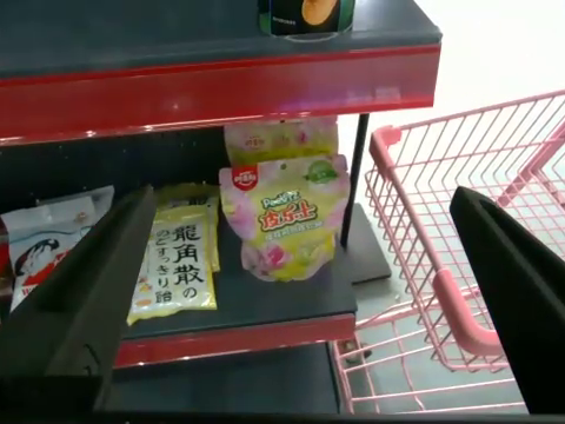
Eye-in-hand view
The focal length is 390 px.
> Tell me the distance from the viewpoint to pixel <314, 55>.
Around 283 millimeters
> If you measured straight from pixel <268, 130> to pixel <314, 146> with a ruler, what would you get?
Around 79 millimeters
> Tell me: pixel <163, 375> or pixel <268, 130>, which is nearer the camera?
Pixel <268, 130>
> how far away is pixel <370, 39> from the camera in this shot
Around 283 millimeters
